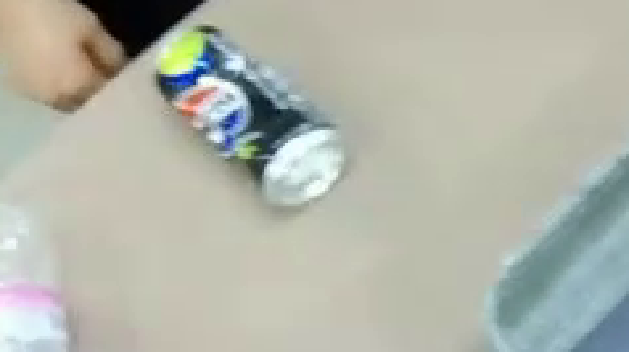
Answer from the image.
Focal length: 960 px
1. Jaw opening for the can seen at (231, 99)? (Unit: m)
0.054
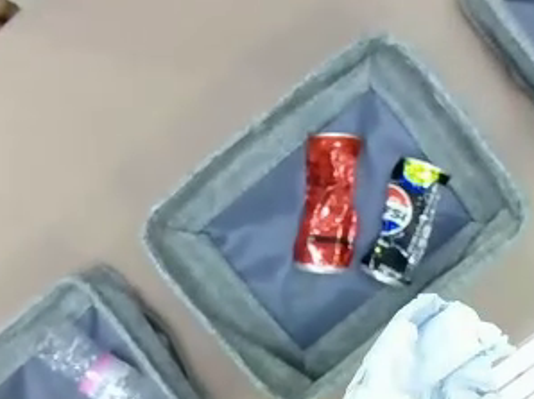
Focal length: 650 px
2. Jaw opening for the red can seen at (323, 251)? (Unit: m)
0.044
